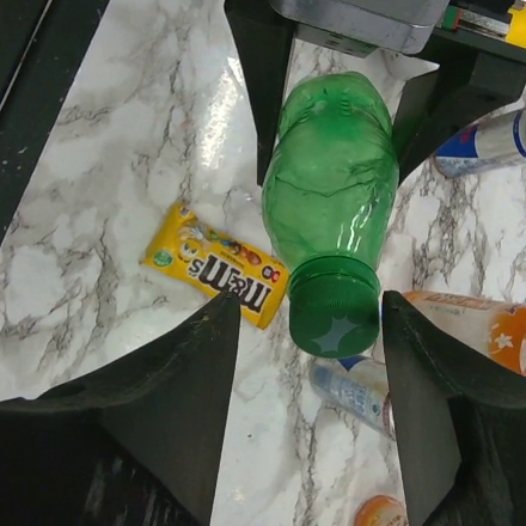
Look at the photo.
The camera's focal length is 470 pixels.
Query: If the orange bottle near (x=518, y=335) is towed to the right on screen, is it being pulled toward the green bottle near (x=334, y=173)?
1. yes
2. no
Result: 2
Query: If a cursor that belongs on the dark green cap near (x=334, y=289) sat on the orange bottle near (x=518, y=335) instead, which way would it be off, right or left?
1. left
2. right
Result: 2
Query: A robot ignoring depth compares the image sizes of the orange bottle near (x=518, y=335) and the green bottle near (x=334, y=173). Would it underestimate or overestimate the true size of the green bottle near (x=334, y=173) relative to the orange bottle near (x=518, y=335)?
1. underestimate
2. overestimate
Result: 2
Query: With y measured downward from the top of the image, whose center has the higher y number, the dark green cap near (x=334, y=289) or the green bottle near (x=334, y=173)?
1. the green bottle
2. the dark green cap
Result: 2
Query: In a top-to-bottom list of what's in the photo, would the green bottle near (x=334, y=173) be placed ahead of the dark green cap near (x=334, y=289)?
1. no
2. yes
Result: 2
